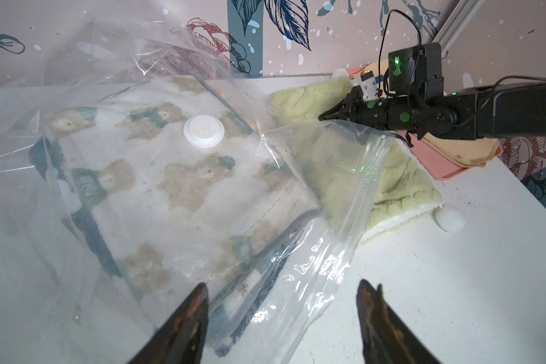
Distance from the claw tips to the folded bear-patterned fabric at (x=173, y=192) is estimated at 7.8 in.
